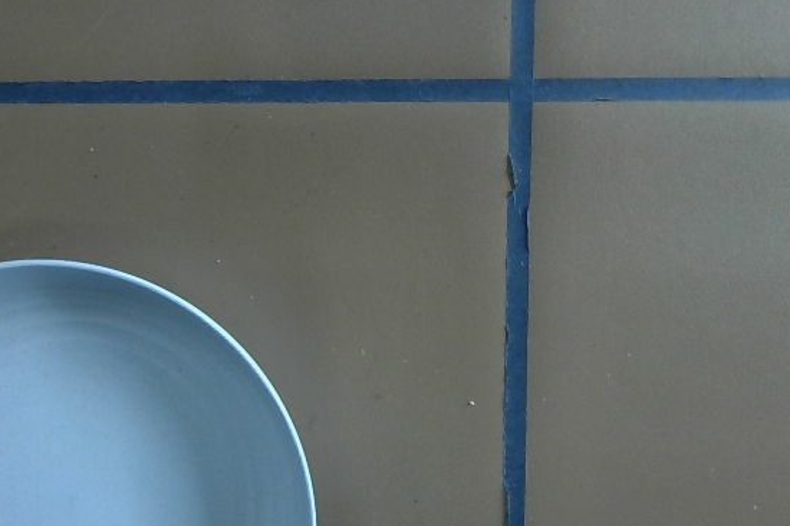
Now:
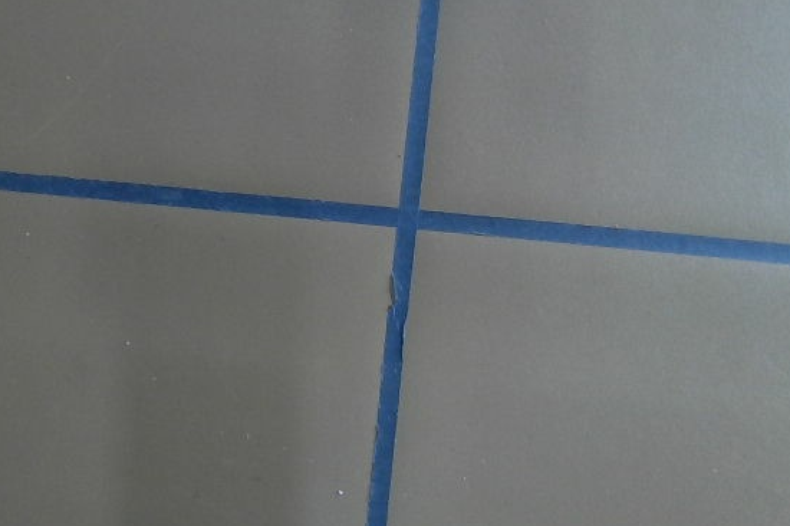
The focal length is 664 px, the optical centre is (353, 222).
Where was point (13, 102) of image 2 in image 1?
[59, 1]
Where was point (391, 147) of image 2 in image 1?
[496, 9]
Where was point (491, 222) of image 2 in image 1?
[618, 84]
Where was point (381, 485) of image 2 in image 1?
[516, 391]
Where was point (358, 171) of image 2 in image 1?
[460, 41]
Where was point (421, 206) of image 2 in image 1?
[536, 74]
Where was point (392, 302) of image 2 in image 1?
[512, 187]
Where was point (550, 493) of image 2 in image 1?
[706, 383]
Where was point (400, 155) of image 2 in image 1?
[506, 18]
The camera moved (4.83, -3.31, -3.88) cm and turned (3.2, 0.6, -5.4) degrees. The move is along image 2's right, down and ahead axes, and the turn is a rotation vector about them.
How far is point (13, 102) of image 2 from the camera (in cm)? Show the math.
In image 1: (59, 1)
Lens distortion: small
Corrected for the turn = (59, 1) rotated by (-3.2, -0.6, 5.4) degrees = (76, 14)
Shift in y = 14 - 102 = -88 px
Pixels from centre = 14 - 222 = -208 px
Depth = (focal length · move down - pixels from centre · move ahead) / shift = (664 · (-3.31) - (-208) · (-3.88)) / (-88) = (-2197.84 - 807.04) / (-88) = -3004.88 / (-88) = 34.1 cm
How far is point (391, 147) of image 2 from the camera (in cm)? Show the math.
In image 1: (496, 9)
Lens distortion: small
Corrected for the turn = (496, 9) rotated by (-3.2, -0.6, 5.4) degrees = (504, 63)
Shift in x = 504 - 391 = 113 px
Pixels from centre = 504 - 353 = 151 px
Depth = (focal length · move right - pixels from centre · move ahead) / shift = (664 · 4.83 - 151 · (-3.88)) / 113 = (3207.12 - (-585.88)) / 113 = 3793 / 113 = 33.6 cm
